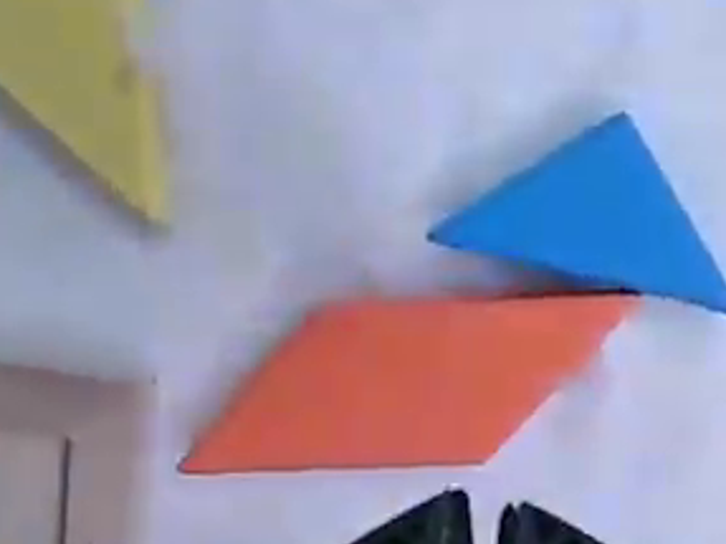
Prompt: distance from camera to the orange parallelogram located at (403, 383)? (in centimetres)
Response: 17.5 centimeters

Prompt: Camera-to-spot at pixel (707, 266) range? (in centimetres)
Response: 16.2 centimeters

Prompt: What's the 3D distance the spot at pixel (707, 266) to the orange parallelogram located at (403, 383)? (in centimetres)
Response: 4.9 centimeters

